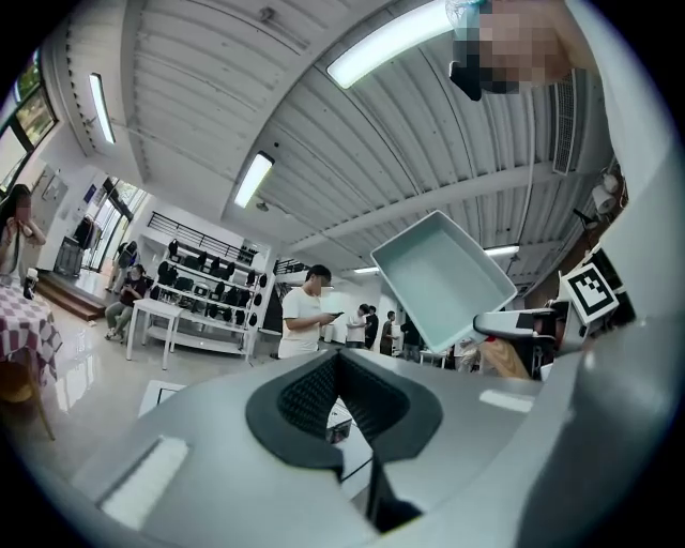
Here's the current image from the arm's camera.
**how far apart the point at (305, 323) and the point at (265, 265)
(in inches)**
Looks like 120.9 inches.

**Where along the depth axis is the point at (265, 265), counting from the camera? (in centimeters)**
About 387.7 centimeters from the camera.

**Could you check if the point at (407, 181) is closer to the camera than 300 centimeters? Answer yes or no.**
yes

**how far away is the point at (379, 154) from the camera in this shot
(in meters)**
I'd estimate 1.587 meters.

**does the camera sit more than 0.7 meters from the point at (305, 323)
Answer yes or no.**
yes

